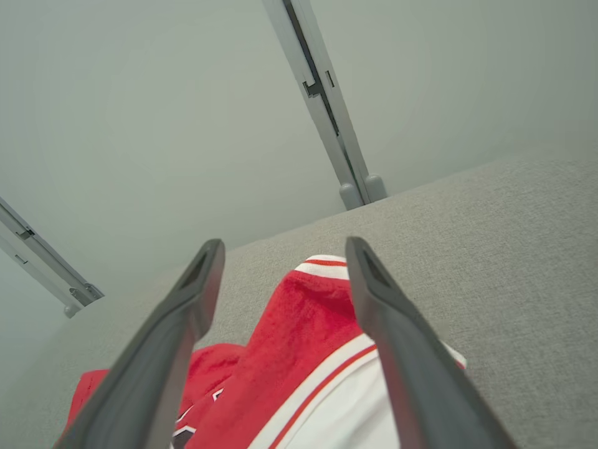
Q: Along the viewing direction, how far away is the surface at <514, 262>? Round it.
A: 0.26 metres.
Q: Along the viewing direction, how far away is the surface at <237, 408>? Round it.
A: 0.21 metres.
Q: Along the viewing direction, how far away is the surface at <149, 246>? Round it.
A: 0.95 metres.
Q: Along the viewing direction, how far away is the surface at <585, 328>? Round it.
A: 0.20 metres.
